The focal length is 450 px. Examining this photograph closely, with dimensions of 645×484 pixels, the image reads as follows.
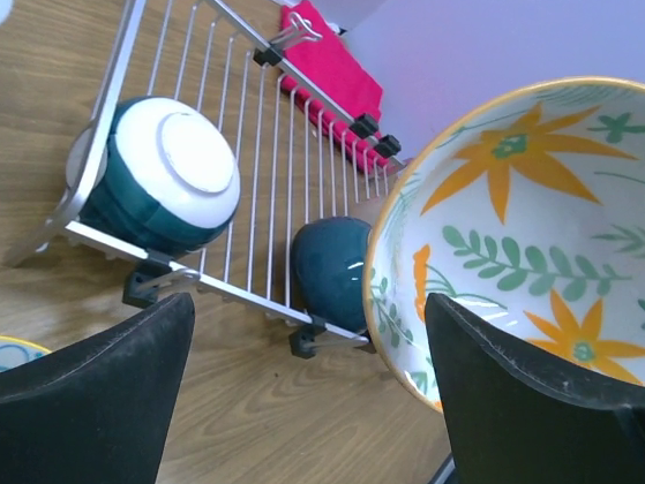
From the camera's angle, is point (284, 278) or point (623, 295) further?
point (284, 278)

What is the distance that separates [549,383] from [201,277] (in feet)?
0.86

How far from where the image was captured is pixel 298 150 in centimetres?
58.8

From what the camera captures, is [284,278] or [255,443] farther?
[284,278]

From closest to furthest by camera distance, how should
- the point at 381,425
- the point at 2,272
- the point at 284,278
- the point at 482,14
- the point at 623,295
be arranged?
1. the point at 623,295
2. the point at 2,272
3. the point at 284,278
4. the point at 381,425
5. the point at 482,14

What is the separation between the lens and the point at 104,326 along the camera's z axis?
0.32 metres

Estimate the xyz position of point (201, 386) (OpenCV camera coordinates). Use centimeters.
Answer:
(-9.6, 11.5, 35.7)

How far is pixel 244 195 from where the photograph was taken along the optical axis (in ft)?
1.56

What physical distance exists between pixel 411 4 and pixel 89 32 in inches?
23.93

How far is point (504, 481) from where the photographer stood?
8.4 cm

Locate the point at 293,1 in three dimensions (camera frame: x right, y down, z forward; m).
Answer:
(-0.047, -0.393, 0.740)

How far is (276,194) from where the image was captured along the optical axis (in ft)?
1.71

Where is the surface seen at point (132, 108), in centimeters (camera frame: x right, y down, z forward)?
(-11.7, -8.2, 27.9)

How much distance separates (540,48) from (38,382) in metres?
0.81

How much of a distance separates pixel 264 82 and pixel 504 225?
48.0cm

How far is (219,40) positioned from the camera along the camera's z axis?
54.2 cm

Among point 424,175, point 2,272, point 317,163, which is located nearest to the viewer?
point 424,175

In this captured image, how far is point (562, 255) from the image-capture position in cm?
17.5

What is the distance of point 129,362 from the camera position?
103mm

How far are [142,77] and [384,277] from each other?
37.7cm

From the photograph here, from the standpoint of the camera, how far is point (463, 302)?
0.598ft

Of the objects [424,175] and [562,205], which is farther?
[562,205]

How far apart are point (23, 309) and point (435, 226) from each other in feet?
0.85
